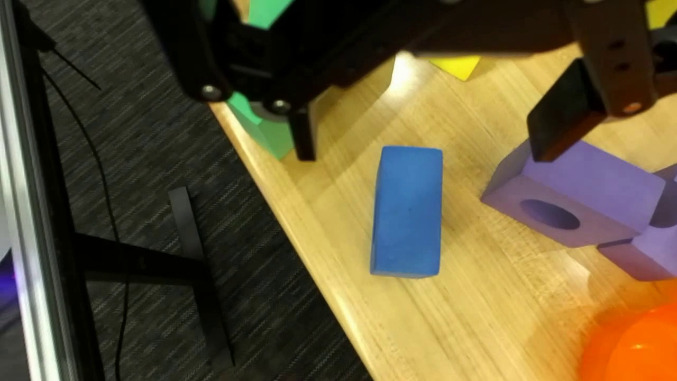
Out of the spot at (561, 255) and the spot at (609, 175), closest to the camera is the spot at (609, 175).
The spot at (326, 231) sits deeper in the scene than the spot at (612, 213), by 0.077 m.
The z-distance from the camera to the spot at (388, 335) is 0.283 m.
